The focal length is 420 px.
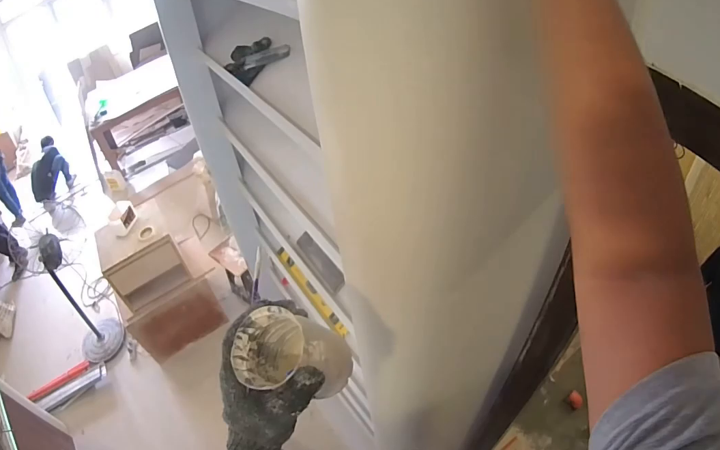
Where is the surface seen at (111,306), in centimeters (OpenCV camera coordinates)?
(-171.2, 53.0, 247.6)

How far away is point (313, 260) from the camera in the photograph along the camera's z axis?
113.4 centimetres

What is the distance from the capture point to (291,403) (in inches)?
12.94

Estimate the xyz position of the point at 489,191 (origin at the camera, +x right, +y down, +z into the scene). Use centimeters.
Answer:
(13.2, -3.5, 41.4)

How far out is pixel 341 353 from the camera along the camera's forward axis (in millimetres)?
388

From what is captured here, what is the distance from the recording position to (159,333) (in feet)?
7.173

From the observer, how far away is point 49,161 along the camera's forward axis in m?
3.152

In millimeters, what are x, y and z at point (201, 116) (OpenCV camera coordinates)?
(-494, -343, 1213)

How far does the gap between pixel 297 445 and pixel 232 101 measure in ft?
5.460

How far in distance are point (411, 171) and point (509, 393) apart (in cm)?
93.8

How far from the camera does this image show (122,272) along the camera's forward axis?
75.23 inches

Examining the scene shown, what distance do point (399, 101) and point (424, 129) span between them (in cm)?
3.6

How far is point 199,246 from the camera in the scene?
2.421 meters

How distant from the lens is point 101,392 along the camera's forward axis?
2134mm

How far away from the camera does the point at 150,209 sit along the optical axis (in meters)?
2.078

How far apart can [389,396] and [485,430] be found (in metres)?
0.749
